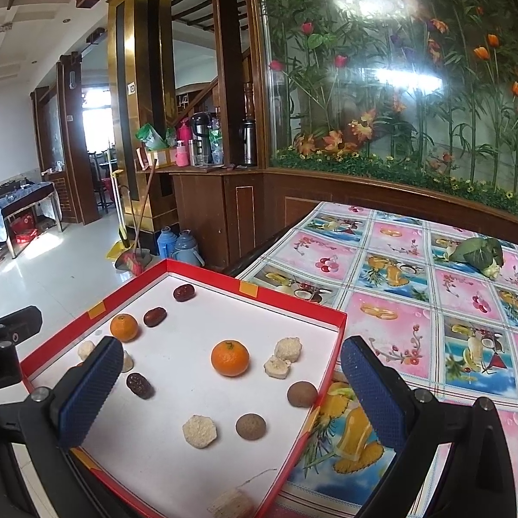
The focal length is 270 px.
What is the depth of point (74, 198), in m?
3.176
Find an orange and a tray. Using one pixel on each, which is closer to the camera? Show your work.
Orange: at (228, 358), depth: about 22.4 cm
Tray: at (137, 449), depth: about 16.5 cm
Comparison: 16.5 < 22.4
Closer to the camera: tray
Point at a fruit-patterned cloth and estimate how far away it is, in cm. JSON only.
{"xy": [368, 270], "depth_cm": 40.0}
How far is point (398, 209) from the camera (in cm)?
111.1
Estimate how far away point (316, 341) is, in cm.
27.1
